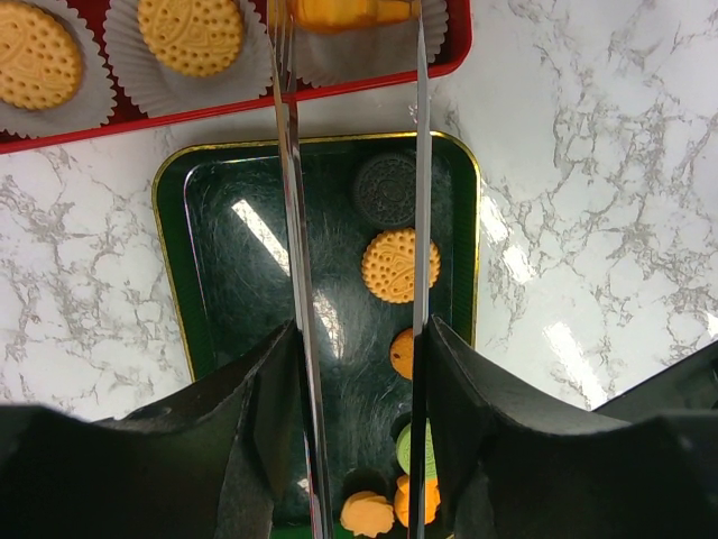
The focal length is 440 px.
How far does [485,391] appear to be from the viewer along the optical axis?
8.5 centimetres

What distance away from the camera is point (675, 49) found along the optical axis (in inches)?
9.96

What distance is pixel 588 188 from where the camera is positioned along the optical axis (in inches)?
10.94

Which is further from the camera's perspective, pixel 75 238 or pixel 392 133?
pixel 75 238

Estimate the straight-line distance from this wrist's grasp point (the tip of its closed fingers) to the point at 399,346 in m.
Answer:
0.15

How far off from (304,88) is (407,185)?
7.6 cm

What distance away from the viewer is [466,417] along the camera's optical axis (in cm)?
8.5

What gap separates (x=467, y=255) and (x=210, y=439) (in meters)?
0.23

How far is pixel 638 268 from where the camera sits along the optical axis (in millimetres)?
301

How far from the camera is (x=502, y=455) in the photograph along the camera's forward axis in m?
0.06

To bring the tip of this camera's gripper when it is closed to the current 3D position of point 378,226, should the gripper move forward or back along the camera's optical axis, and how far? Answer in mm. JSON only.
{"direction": "forward", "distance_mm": 109}

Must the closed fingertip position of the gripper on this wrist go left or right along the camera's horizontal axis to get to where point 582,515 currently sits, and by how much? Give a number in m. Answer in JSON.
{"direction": "right", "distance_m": 0.025}

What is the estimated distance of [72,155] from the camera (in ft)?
0.81

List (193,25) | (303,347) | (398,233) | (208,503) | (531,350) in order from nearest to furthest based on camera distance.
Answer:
(208,503)
(303,347)
(193,25)
(398,233)
(531,350)

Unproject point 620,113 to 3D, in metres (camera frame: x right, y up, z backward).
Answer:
(0.154, 0.095, -0.263)

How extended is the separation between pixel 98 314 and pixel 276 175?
0.15m

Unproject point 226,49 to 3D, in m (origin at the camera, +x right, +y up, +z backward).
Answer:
(-0.070, 0.111, -0.219)

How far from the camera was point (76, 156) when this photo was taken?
24.8 centimetres

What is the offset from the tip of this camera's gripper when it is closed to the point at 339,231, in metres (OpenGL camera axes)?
(-0.014, 0.043, -0.122)

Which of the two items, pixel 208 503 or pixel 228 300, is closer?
pixel 208 503

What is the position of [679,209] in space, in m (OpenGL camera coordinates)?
(0.207, 0.041, -0.288)

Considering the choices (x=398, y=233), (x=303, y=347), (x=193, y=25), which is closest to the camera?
(x=303, y=347)

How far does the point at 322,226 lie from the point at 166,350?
137mm

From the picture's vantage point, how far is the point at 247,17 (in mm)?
212

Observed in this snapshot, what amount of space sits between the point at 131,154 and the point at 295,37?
0.12 meters

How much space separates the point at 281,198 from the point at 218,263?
2.28 inches

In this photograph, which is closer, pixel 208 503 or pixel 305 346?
pixel 208 503
